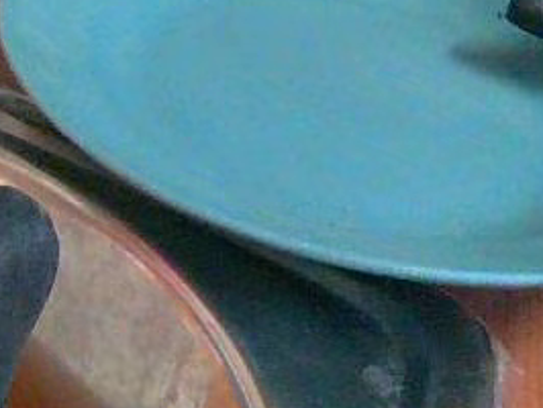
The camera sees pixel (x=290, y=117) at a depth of 259 mm.
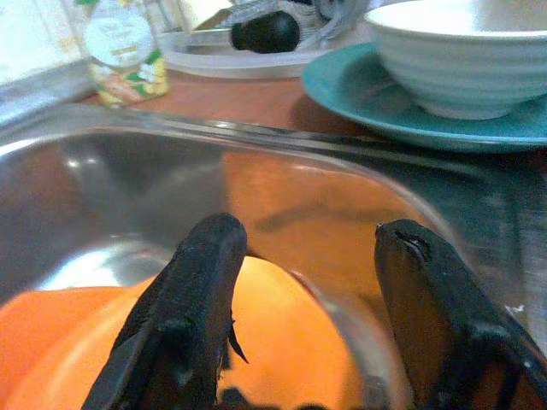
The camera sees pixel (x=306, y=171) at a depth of 251 mm.
